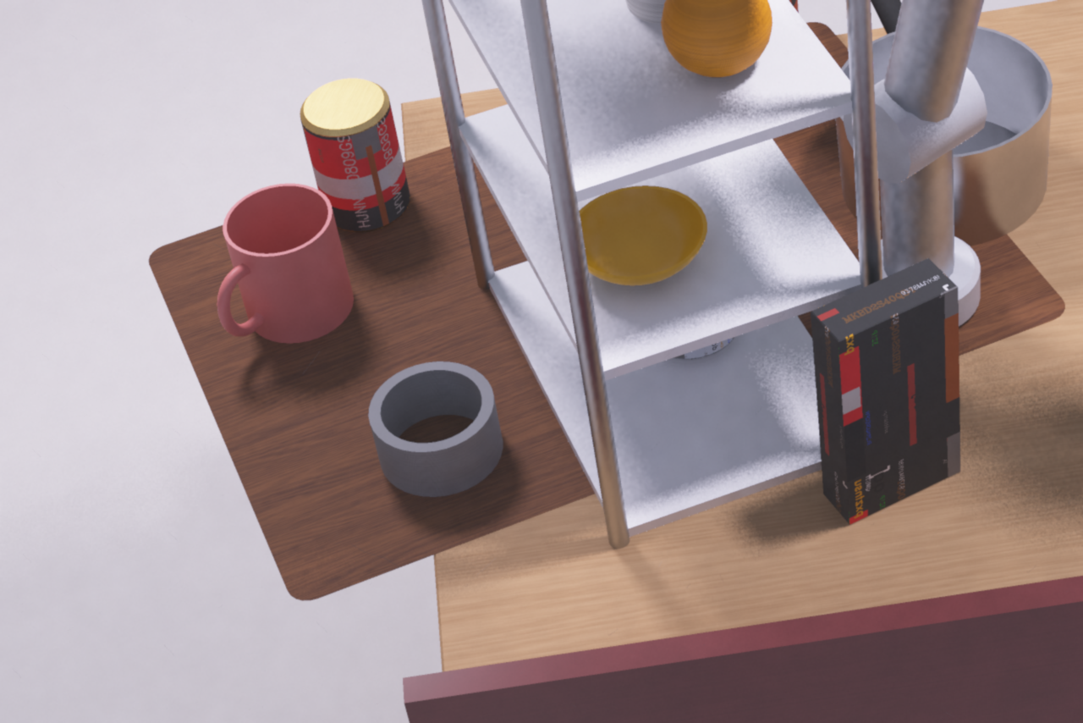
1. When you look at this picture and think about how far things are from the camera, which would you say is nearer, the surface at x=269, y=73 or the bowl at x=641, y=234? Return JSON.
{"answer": "bowl at x=641, y=234"}
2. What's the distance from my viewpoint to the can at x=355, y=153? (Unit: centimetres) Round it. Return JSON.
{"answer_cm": 197}
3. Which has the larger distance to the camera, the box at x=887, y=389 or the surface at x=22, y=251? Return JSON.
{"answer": "surface at x=22, y=251"}
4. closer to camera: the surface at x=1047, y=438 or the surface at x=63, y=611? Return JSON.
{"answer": "surface at x=1047, y=438"}
